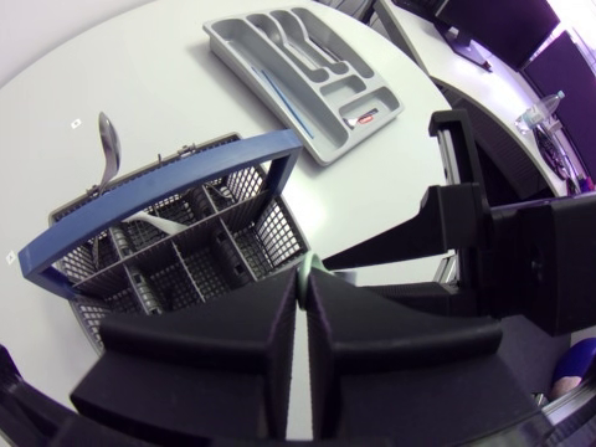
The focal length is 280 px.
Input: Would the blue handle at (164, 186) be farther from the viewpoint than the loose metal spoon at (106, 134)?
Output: No
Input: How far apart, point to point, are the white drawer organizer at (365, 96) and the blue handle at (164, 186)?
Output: Approx. 480 millimeters
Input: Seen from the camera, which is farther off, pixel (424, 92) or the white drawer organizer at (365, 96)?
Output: Pixel (424, 92)
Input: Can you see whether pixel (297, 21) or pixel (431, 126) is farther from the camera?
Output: Pixel (297, 21)
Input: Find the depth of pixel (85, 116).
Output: Approx. 337 millimeters
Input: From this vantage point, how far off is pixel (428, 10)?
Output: Approx. 911 millimeters
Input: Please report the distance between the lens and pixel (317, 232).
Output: Approx. 409 millimeters
